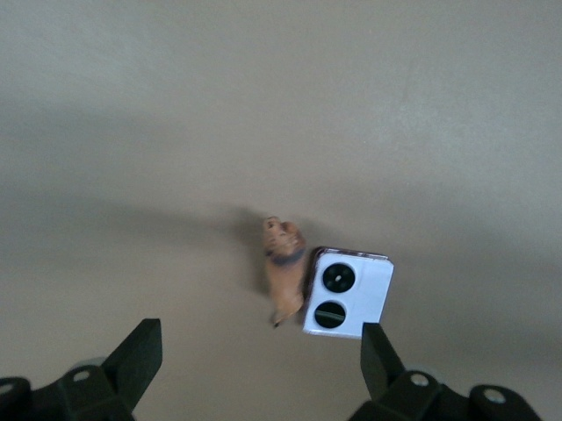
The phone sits 6.4 in from the gripper's fingertips.
